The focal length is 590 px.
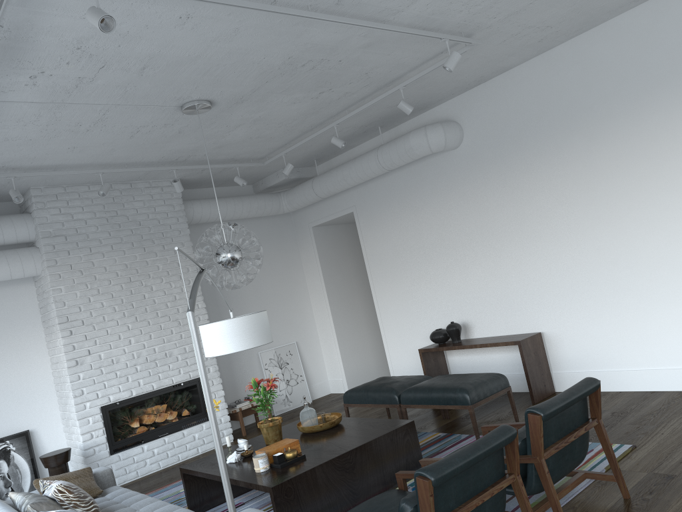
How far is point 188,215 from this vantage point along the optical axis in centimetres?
730

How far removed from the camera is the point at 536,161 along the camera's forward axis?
5760 mm

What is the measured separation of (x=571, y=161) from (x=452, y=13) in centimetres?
204

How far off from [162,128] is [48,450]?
12.2ft

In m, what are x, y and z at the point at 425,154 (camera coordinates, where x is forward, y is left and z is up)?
(6.40, -0.92, 1.10)

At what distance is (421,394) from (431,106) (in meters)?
3.16

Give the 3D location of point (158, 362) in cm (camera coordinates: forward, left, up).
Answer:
(661, 205, -119)

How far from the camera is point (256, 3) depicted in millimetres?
3332

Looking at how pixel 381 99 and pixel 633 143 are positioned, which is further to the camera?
pixel 381 99

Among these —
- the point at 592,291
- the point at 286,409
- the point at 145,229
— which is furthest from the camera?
the point at 286,409

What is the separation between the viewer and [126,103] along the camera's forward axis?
4497mm

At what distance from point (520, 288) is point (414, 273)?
1449mm

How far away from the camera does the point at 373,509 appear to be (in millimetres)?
3133

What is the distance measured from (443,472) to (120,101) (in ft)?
11.6

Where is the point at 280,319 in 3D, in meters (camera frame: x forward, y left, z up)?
(8.43, 0.87, -0.90)

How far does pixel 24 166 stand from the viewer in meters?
5.42

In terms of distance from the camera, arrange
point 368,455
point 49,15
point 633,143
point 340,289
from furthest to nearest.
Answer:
1. point 340,289
2. point 633,143
3. point 368,455
4. point 49,15

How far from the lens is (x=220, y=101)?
4.89 metres

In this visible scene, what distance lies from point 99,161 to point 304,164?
290cm

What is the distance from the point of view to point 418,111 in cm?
663

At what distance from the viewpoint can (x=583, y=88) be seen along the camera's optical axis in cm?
532

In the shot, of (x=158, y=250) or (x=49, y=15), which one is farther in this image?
(x=158, y=250)

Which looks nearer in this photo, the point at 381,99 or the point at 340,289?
the point at 381,99
